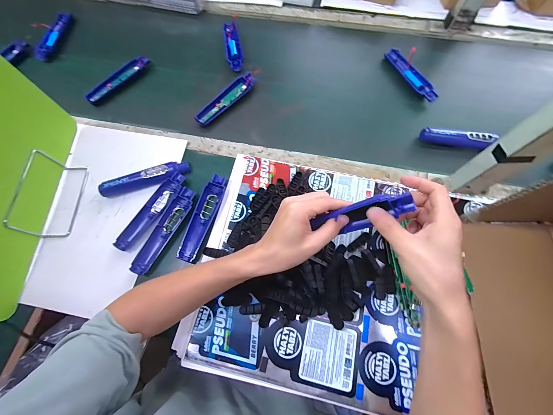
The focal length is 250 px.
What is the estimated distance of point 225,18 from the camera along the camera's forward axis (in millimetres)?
716

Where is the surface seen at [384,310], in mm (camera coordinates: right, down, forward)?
(176, 169, 407)

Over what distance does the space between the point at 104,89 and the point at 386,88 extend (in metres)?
0.672

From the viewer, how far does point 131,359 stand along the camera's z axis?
0.315 meters

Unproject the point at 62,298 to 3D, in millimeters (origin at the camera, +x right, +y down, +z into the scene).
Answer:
(-371, 158, 438)

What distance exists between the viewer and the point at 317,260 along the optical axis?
0.405 metres

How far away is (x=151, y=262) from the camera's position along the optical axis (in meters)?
0.451

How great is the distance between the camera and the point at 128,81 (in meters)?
0.612

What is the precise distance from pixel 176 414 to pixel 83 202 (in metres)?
0.414

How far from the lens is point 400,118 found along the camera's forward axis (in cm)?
56.7

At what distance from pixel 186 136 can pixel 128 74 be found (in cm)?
23.8

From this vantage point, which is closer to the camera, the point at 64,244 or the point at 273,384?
the point at 273,384

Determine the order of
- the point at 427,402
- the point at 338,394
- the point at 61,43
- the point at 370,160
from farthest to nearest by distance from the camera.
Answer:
the point at 61,43
the point at 370,160
the point at 338,394
the point at 427,402

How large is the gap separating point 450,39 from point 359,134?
377 mm

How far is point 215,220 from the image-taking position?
0.479 meters

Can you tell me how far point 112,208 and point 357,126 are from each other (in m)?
0.546

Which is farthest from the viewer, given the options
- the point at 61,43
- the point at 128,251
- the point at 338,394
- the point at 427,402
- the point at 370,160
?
the point at 61,43

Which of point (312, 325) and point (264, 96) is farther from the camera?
point (264, 96)

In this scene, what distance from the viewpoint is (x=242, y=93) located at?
0.583 m

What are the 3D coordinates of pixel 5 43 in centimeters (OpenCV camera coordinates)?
(-65.7, -39.7, 61.4)

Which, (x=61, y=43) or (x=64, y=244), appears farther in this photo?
(x=61, y=43)

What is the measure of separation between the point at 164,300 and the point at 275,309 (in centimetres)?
16.7

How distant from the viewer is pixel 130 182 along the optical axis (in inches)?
19.51
